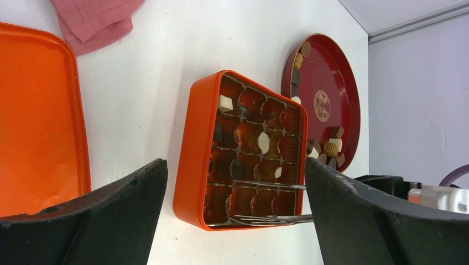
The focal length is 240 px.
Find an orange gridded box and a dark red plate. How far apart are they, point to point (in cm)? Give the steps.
Orange gridded box: at (212, 198), depth ≈ 28.8 cm
Dark red plate: at (326, 92), depth ≈ 54.7 cm
Difference across the image ≈ 29.0 cm
Depth difference = 54.7 - 28.8 = 25.9 cm
Straight-line distance = √(difference across the image² + depth difference²) = √(29.0² + 25.9²) = 38.9 cm
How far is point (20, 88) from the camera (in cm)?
19.7
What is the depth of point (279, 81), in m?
0.44
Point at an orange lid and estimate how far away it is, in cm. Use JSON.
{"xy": [44, 163], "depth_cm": 20.4}
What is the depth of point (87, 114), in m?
0.23
